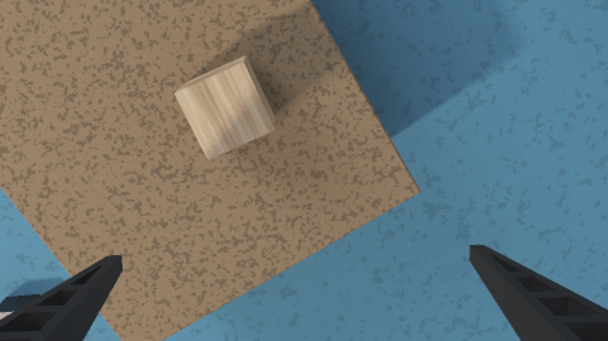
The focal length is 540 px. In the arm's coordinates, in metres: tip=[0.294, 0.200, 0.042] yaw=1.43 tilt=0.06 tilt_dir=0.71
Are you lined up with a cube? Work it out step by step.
Cube: at (226, 107)
Where the gripper would land: (288, 197)
Offset right in the picture: about -0.021 m
Offset up in the picture: about 0.042 m
Picture right, in the arm's axes = (cos(yaw), sin(yaw)) = (cos(1.43), sin(1.43)) = (0.140, 0.990)
Picture up, in the arm's axes = (-sin(yaw), cos(yaw)) = (-0.990, 0.140)
Move = offset right * picture right + offset up * picture up = -0.021 * (0.140, 0.990) + 0.042 * (-0.990, 0.140) = (-0.045, -0.015) m
New position = tip + move = (0.294, 0.200) + (-0.045, -0.015) = (0.249, 0.185) m
Length of the move = sqrt((-0.045)^2 + (-0.015)^2) = 0.047 m
Lined up (within 0.02 m)? 0.047 >= 0.02, so no
